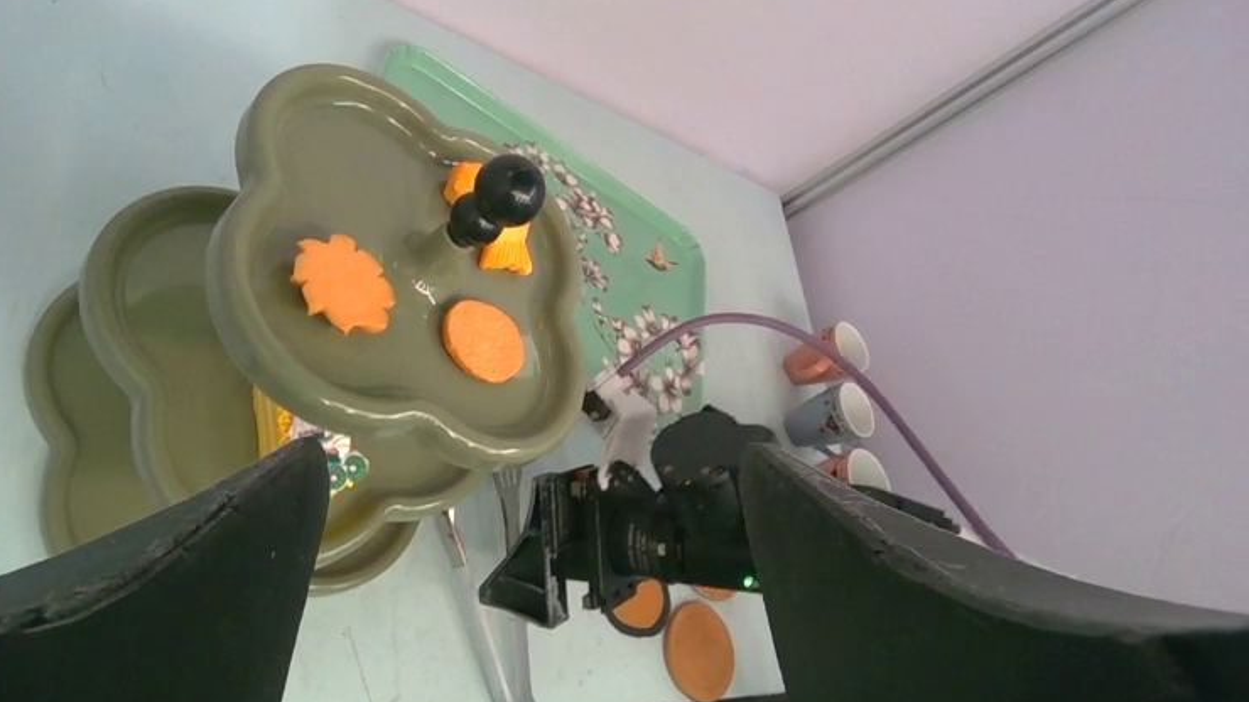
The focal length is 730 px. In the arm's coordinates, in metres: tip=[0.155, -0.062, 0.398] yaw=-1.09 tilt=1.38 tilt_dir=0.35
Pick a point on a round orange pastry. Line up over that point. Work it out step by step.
Round orange pastry: pixel (481, 334)
Going straight down, the gripper lands at: (163, 632)
Offset right in the picture ~ 0.070 m
Offset up in the picture ~ 0.115 m
Picture right, in the arm's axes = (cos(yaw), sin(yaw)) = (cos(-1.09), sin(-1.09)) = (0.462, -0.887)
Picture up, in the arm's axes = (-sin(yaw), cos(yaw)) = (0.887, 0.462)
Move = offset right * picture right + offset up * picture up = 0.070 * (0.462, -0.887) + 0.115 * (0.887, 0.462) = (0.134, -0.009) m
New position = tip + move = (0.155, -0.062) + (0.134, -0.009) = (0.289, -0.071) m
Distance to move = sqrt(0.134**2 + (-0.009)**2) = 0.134 m
Lined up to begin with (within 0.02 m)? 0.134 >= 0.02, so no
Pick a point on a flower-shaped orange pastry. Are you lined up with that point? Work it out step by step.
Flower-shaped orange pastry: pixel (336, 275)
Going straight down, the gripper lands at: (163, 632)
Offset right in the picture ~ -0.006 m (measured in the arm's xy plane; from this camera angle, the point appears right of the landing spot)
Offset up in the picture ~ 0.112 m
Picture right, in the arm's axes = (cos(yaw), sin(yaw)) = (cos(-1.09), sin(-1.09)) = (0.462, -0.887)
Picture up, in the arm's axes = (-sin(yaw), cos(yaw)) = (0.887, 0.462)
Move = offset right * picture right + offset up * picture up = -0.006 * (0.462, -0.887) + 0.112 * (0.887, 0.462) = (0.097, 0.057) m
New position = tip + move = (0.155, -0.062) + (0.097, 0.057) = (0.252, -0.005) m
Distance to move = sqrt(0.097**2 + 0.057**2) = 0.113 m
Lined up (within 0.02 m)? 0.113 >= 0.02, so no
